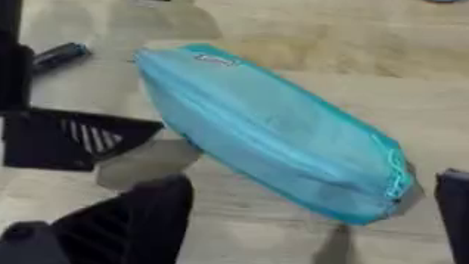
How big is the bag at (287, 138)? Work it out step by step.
True size: about 21.3 cm
Opposite edges: (136, 59), (400, 198)
Apparent size = sqrt((400 - 136)^2 + (198 - 59)^2) = 298 px
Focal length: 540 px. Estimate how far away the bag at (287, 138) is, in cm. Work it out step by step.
Distance = focal length * true size / apparent size = 540 * 21.3 / 298 = 38.6 cm
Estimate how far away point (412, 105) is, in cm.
45.5
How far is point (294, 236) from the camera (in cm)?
44.1
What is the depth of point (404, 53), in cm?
46.6
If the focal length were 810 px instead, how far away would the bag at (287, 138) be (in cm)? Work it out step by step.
Distance = focal length * true size / apparent size = 810 * 21.3 / 298 = 57.9 cm
